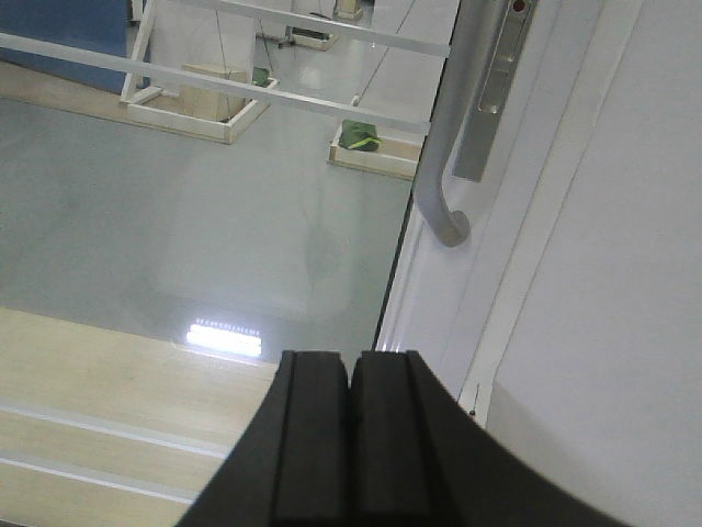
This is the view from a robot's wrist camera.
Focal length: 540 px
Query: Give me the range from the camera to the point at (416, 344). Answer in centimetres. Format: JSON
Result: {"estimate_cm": 56.8}
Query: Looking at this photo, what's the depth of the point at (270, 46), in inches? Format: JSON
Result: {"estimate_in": 18.0}
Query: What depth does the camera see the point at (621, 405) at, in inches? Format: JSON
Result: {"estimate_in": 23.8}
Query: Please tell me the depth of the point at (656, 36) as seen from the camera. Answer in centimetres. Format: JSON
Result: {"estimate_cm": 44.0}
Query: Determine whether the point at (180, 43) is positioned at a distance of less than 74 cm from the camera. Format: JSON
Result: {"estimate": true}
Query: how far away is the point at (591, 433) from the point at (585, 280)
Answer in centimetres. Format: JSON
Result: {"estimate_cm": 20.5}
